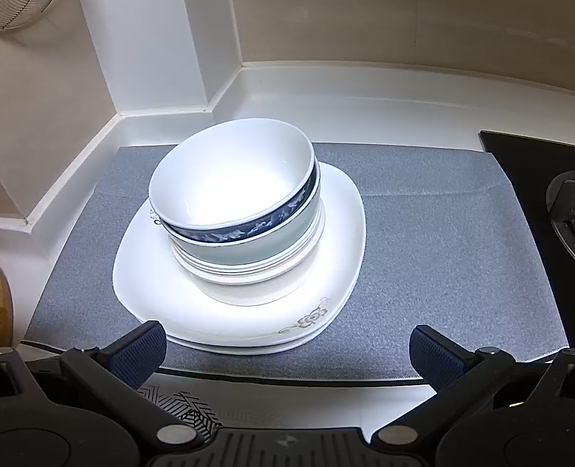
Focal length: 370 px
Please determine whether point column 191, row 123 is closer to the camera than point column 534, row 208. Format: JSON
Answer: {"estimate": false}
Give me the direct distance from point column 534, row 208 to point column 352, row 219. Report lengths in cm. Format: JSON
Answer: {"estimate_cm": 23}
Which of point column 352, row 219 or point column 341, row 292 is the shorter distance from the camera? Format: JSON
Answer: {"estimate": "point column 341, row 292"}
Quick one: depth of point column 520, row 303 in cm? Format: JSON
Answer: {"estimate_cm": 27}
